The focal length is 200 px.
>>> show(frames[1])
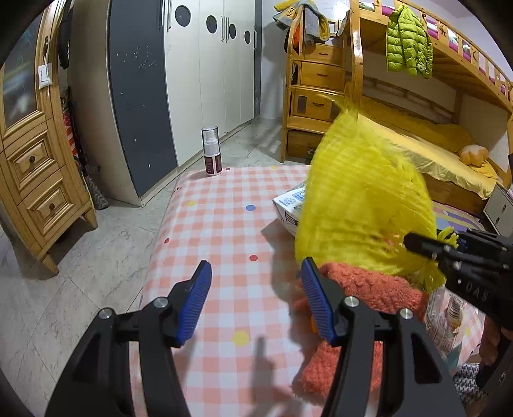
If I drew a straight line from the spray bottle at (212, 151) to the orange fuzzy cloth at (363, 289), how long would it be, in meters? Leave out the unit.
0.336

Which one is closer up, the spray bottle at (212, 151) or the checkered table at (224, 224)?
checkered table

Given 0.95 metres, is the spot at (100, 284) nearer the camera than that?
yes

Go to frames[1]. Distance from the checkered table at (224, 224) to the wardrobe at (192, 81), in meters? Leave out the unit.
1.287

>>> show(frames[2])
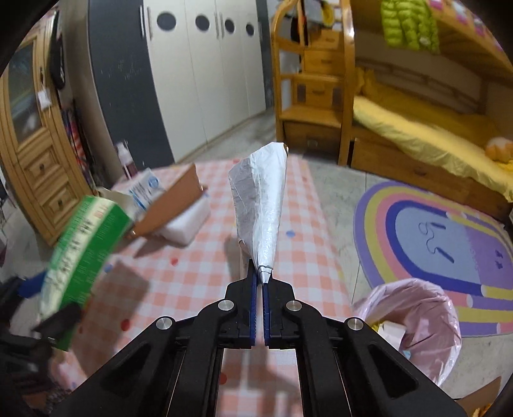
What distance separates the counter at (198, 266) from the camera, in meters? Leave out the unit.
0.211

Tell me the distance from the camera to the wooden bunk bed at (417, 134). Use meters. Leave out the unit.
0.784

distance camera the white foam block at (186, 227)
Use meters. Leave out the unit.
0.226

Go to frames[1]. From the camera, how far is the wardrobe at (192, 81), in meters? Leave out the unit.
1.064

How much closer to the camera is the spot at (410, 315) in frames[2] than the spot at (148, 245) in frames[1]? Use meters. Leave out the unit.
0.473

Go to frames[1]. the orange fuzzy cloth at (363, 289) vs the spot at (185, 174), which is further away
spot at (185, 174)

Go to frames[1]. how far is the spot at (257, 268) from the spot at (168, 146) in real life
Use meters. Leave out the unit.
1.112

